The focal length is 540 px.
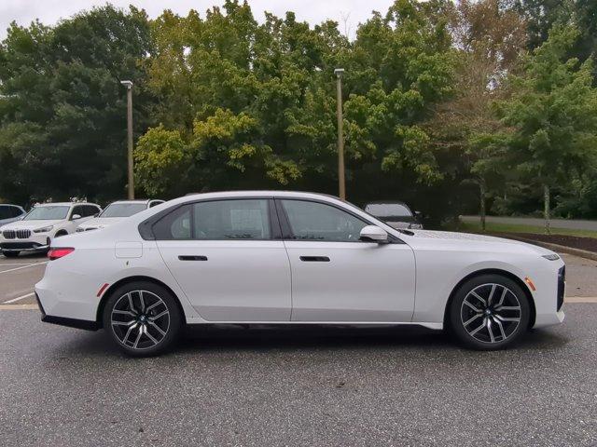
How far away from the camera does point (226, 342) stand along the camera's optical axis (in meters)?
5.68

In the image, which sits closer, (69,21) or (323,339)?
(323,339)

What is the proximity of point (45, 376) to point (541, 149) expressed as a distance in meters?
14.4

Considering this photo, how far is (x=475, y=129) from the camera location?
19.6m

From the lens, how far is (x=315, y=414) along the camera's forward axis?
3.75 m

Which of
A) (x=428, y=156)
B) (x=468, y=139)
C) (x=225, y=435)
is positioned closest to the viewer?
(x=225, y=435)

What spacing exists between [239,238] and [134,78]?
2735 centimetres

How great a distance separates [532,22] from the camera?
41.4 metres

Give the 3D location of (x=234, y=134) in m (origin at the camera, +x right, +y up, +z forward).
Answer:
(-2.63, 3.67, 22.17)

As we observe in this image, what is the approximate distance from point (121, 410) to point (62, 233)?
14.2 m

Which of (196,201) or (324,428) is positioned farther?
(196,201)

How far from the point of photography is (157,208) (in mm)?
5367

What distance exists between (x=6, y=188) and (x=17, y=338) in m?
33.9

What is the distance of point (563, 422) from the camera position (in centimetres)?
357

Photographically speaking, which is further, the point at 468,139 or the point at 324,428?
the point at 468,139

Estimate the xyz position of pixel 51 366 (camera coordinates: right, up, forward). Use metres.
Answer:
(-2.28, -1.32, 4.97)

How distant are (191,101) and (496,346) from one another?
25.3 m

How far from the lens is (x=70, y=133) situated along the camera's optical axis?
29.1 meters

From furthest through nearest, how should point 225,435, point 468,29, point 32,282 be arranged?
1. point 468,29
2. point 32,282
3. point 225,435

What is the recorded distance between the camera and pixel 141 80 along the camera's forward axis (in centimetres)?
2991

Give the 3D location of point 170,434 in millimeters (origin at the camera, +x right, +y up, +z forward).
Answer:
(-835, -1375, 3504)

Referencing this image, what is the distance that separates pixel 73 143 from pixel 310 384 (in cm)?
2816

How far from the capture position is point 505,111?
52.5 ft
